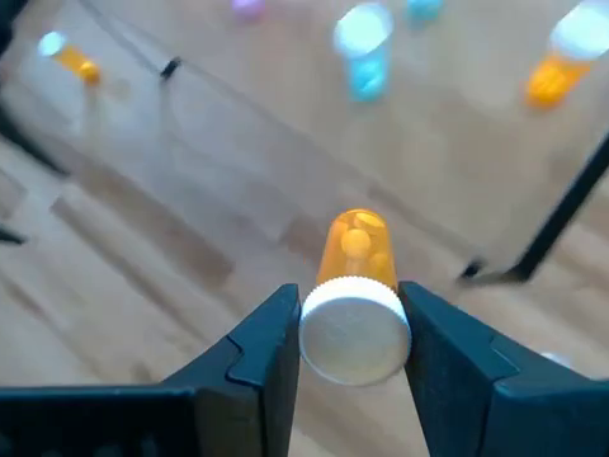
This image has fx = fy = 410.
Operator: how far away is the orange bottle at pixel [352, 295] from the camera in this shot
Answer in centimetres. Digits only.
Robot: 8.6
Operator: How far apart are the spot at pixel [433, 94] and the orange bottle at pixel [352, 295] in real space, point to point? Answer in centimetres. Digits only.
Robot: 21.9
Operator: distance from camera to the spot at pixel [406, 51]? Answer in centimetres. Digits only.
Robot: 27.4
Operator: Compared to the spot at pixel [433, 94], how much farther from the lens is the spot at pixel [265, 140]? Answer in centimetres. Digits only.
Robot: 17.9
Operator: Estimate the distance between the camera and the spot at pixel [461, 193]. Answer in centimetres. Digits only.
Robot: 25.3
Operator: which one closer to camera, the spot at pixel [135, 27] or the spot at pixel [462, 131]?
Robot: spot at pixel [462, 131]
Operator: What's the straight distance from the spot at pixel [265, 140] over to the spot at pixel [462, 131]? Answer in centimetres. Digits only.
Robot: 23.6
